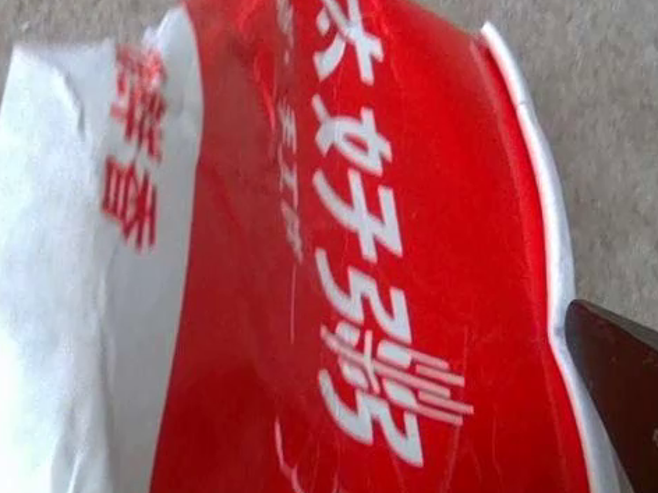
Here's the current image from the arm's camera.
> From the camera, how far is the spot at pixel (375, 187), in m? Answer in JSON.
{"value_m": 0.124}
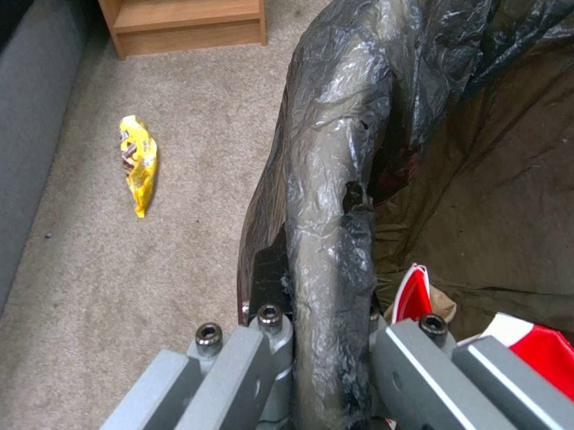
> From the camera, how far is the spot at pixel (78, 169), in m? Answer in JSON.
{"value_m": 0.659}
